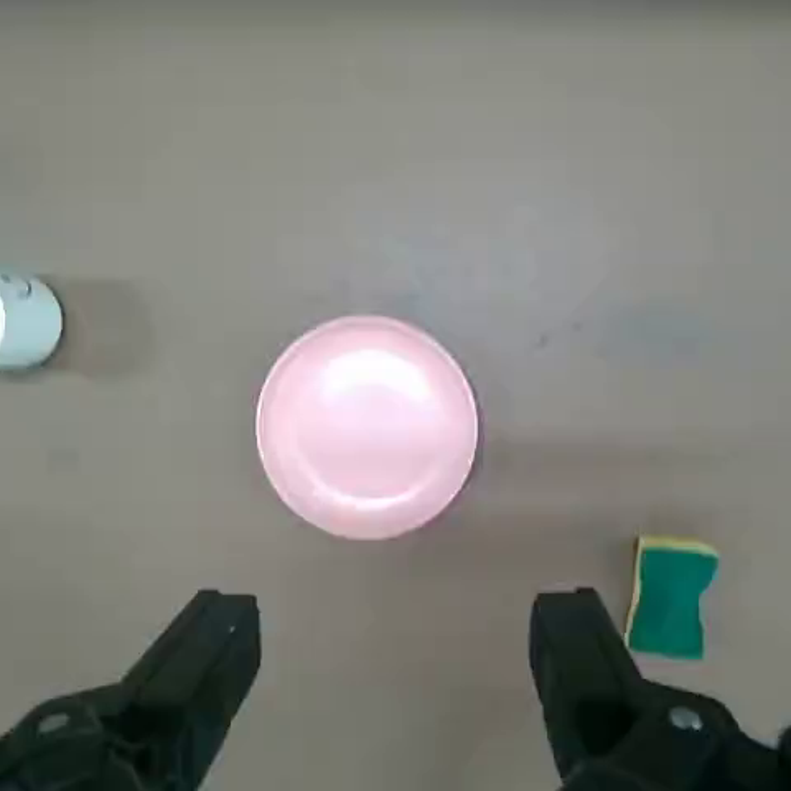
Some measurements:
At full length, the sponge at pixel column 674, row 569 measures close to 0.10 m.
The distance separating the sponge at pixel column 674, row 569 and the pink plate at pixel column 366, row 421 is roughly 0.30 m.
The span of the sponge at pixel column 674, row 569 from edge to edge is 0.06 m.
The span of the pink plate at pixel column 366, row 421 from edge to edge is 0.20 m.
